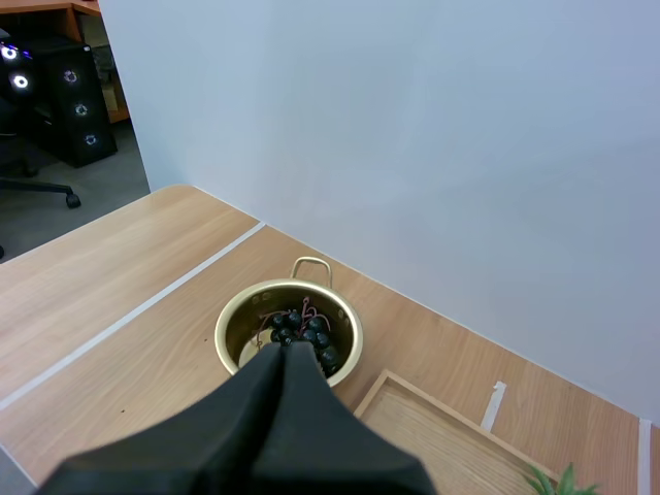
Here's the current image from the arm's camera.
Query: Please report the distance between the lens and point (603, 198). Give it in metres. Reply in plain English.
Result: I'd say 0.391 m.
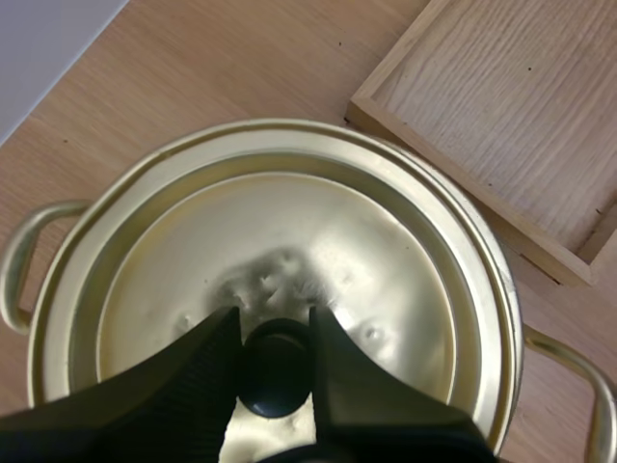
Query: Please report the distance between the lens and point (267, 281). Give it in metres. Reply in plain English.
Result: I'd say 0.141 m.
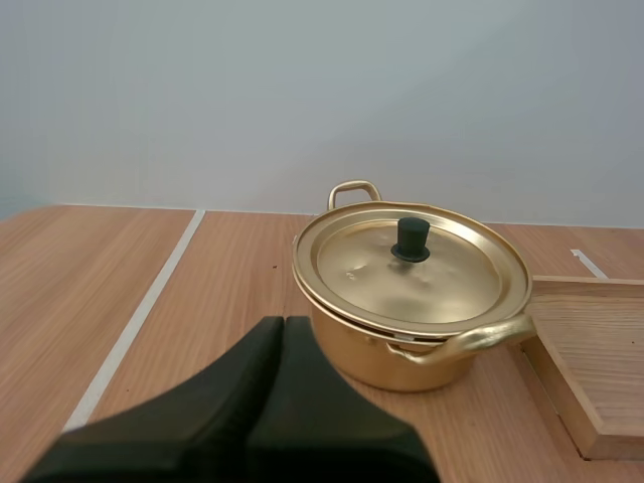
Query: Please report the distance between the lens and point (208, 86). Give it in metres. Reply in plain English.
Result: I'd say 0.419 m.
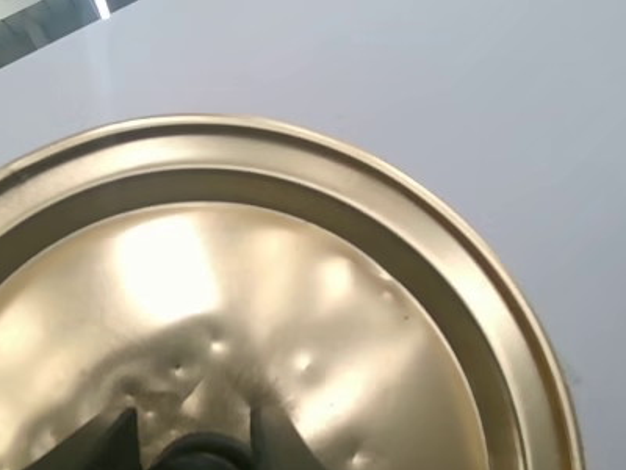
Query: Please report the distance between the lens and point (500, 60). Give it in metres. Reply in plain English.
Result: I'd say 0.298 m.
